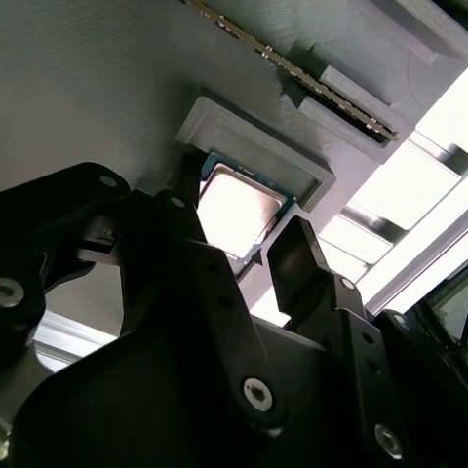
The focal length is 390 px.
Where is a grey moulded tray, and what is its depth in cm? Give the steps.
Location: (216, 126)
Edges: (189, 113), (327, 190)
Apparent span = √((327 - 189)² + (190 - 113)²) = 158 px
Real span ≈ 5.8 cm
Depth = focal length · real span / apparent span = 390 · 5.8 / 158 = 14.3 cm
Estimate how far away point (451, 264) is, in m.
0.186
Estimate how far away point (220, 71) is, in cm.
13.1
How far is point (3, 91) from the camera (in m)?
0.135
